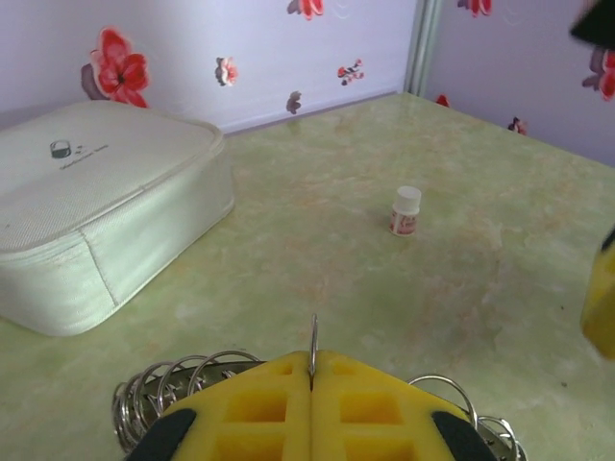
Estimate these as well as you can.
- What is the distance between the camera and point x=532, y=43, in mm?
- 640 mm, roughly.
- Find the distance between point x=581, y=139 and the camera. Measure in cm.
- Somewhere near 62.7 cm.
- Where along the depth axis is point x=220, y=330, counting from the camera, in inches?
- Its depth is about 12.5 in.
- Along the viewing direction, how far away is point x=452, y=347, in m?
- About 0.309 m from the camera.
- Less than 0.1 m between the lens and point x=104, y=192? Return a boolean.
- false
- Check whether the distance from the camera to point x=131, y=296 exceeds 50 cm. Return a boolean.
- false
